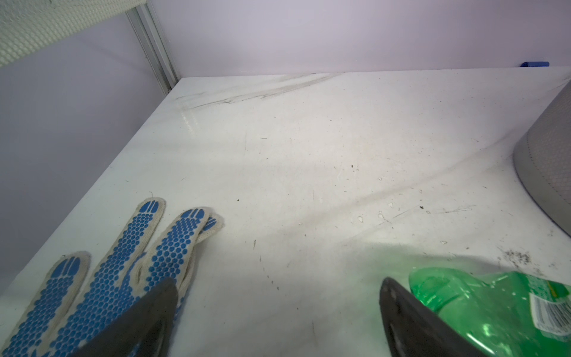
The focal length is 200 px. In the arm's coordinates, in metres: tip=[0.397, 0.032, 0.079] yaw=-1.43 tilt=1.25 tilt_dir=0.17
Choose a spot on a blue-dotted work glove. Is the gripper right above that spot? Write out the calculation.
Blue-dotted work glove: pixel (123, 262)
Where the gripper would land: (286, 322)
Error right in the image ≈ -0.133 m
Error up in the image ≈ 0.040 m
Image right, in the arm's axes = (cos(yaw), sin(yaw)) = (cos(-1.43), sin(-1.43)) = (0.140, -0.990)
Image up, in the arm's axes = (-sin(yaw), cos(yaw)) = (0.990, 0.140)
Move = error right × image right + error up × image up = -0.133 × (0.140, -0.990) + 0.040 × (0.990, 0.140) = (0.021, 0.137) m
New position = tip + move = (0.397, 0.032) + (0.021, 0.137) = (0.418, 0.169) m
Distance to move = √(0.021² + 0.137²) = 0.139 m
Lined up (within 0.02 m)? 0.139 ≥ 0.02, so no
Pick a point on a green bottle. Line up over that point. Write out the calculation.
Green bottle: pixel (494, 308)
Where the gripper would land: (286, 322)
Error right in the image ≈ 0.111 m
Error up in the image ≈ -0.004 m
Image right, in the arm's axes = (cos(yaw), sin(yaw)) = (cos(-1.43), sin(-1.43)) = (0.140, -0.990)
Image up, in the arm's axes = (-sin(yaw), cos(yaw)) = (0.990, 0.140)
Move = error right × image right + error up × image up = 0.111 × (0.140, -0.990) + (-0.004) × (0.990, 0.140) = (0.012, -0.110) m
New position = tip + move = (0.397, 0.032) + (0.012, -0.110) = (0.409, -0.078) m
Distance to move = √(0.012² + (-0.110)²) = 0.111 m
Already lined up (within 0.02 m)? 0.111 ≥ 0.02, so no
